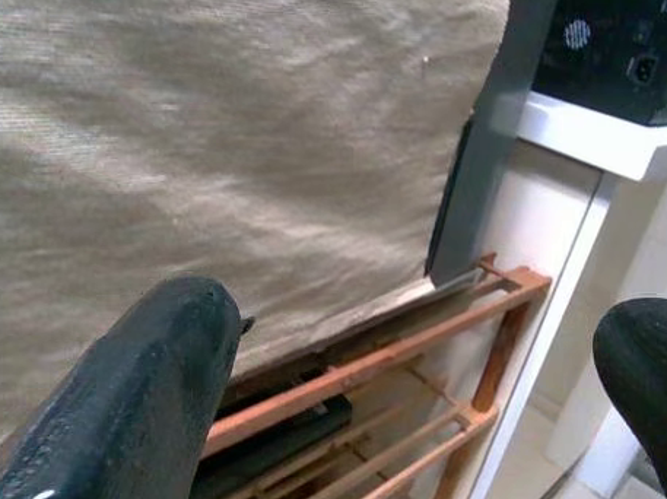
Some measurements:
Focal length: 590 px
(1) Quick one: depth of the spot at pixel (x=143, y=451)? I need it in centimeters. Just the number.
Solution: 6.6
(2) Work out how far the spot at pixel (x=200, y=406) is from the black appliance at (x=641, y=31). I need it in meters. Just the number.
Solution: 0.615
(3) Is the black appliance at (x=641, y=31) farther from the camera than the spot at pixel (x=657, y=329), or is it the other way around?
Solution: black appliance at (x=641, y=31)
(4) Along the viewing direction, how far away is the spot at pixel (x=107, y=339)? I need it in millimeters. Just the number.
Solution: 74
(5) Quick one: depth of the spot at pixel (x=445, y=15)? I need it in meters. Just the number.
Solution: 0.318
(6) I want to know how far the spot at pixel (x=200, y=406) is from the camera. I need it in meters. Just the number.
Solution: 0.085
